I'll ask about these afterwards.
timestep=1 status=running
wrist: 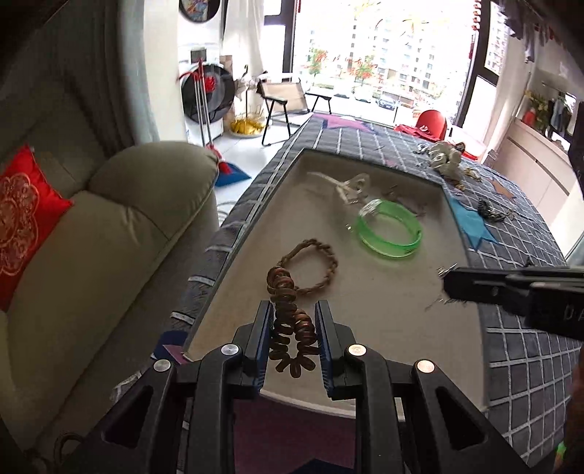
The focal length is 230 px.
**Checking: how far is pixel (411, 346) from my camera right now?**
15.1 cm from the camera.

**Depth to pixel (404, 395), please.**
I'd say 6.2 cm.

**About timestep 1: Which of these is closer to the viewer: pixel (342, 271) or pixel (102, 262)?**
Looks like pixel (342, 271).

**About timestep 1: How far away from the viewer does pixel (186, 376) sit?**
It's roughly 6.6 cm from the lens.

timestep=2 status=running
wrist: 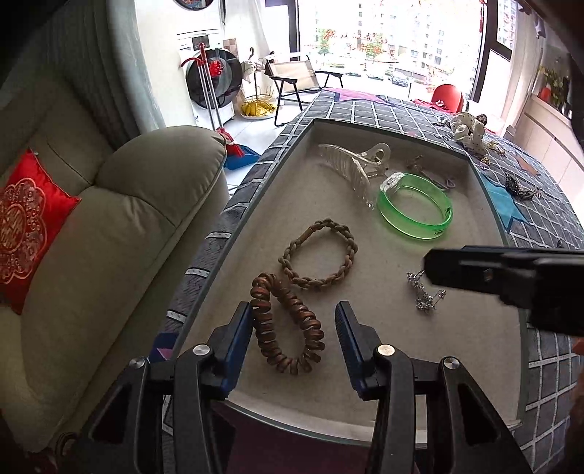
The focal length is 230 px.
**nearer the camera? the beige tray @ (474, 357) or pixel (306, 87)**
The beige tray @ (474, 357) is closer.

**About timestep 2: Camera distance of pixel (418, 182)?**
It's about 20.1 cm away.

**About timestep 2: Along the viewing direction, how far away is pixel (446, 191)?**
20.8 cm.

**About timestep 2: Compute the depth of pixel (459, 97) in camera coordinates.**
106.8 cm or so.

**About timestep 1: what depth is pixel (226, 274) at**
15.6 cm or so.

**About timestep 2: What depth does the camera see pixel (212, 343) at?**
Around 8.3 cm.

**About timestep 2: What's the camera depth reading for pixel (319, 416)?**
Maybe 10.1 cm.

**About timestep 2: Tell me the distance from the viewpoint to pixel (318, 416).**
Pixel (318, 416) sits about 10.1 cm away.

